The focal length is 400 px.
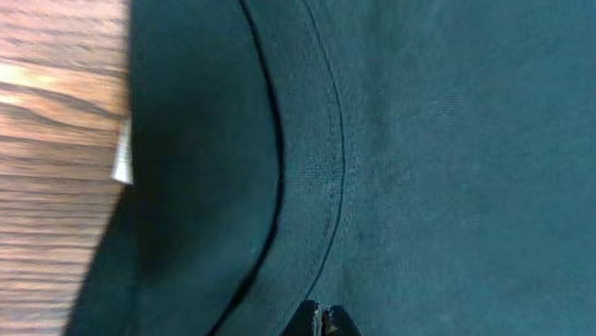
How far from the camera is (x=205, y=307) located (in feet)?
0.450

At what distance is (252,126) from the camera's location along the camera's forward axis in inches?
5.28

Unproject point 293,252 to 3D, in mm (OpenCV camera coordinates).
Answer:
(-1, 30, 140)

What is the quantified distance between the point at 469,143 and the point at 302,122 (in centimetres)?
6.6

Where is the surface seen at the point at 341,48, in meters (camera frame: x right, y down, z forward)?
(0.015, -0.041, 0.137)

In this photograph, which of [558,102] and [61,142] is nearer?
[61,142]

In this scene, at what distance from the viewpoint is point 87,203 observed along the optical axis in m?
0.131

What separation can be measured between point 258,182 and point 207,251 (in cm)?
2.9

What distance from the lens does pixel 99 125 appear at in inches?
5.11

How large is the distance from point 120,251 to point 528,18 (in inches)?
6.70

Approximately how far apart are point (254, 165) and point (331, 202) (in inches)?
1.18

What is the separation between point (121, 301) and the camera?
13.4cm

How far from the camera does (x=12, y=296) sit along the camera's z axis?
0.425 feet

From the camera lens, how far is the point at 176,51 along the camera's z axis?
130 mm

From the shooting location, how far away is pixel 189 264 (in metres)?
0.135

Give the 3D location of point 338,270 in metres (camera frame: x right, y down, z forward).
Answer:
(0.015, 0.037, 0.143)

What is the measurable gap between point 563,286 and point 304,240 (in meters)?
0.118

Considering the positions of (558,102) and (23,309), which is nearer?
(23,309)

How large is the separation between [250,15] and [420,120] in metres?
0.069

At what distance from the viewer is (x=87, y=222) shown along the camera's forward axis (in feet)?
0.431
